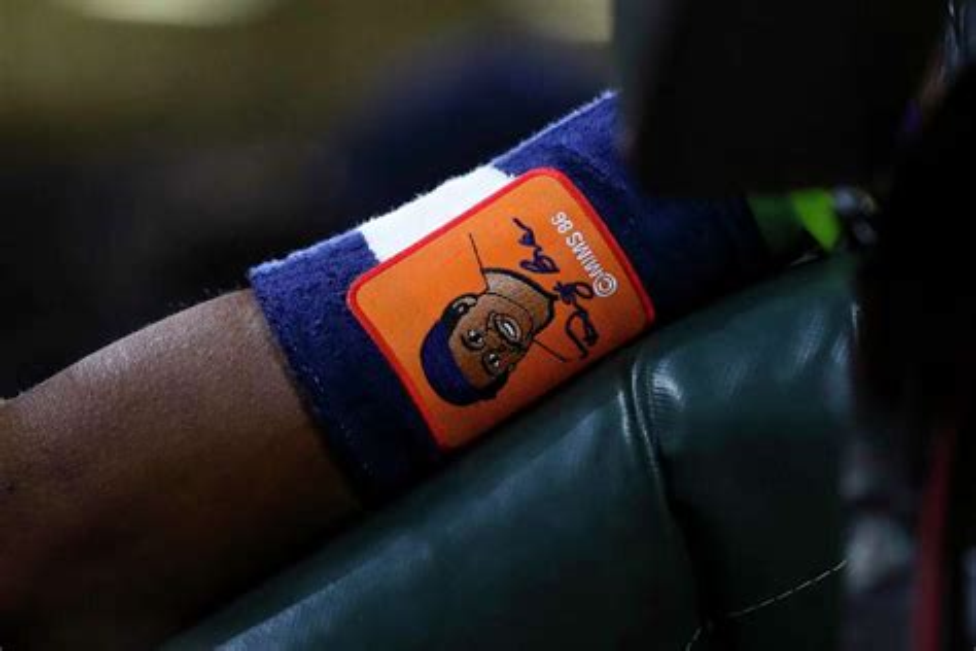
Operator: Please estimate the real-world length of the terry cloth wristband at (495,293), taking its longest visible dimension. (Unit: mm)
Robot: 135
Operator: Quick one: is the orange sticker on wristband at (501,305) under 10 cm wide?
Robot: Yes.
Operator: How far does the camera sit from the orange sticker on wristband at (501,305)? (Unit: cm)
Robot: 52.9
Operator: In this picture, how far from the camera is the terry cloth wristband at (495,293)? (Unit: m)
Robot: 0.529
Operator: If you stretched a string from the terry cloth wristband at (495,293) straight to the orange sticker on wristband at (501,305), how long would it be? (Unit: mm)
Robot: 4
